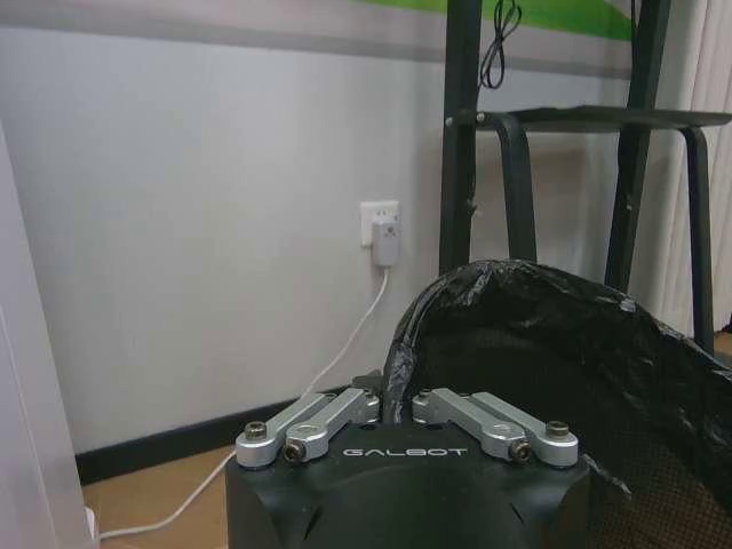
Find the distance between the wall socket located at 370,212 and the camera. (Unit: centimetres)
86.0 cm.
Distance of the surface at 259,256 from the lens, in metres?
0.788 m.
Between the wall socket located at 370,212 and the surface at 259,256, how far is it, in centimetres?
22.6 cm.
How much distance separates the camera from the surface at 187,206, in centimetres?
71.5 cm.
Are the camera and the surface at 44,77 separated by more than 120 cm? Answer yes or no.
No.
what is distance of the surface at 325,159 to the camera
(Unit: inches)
31.5 in.
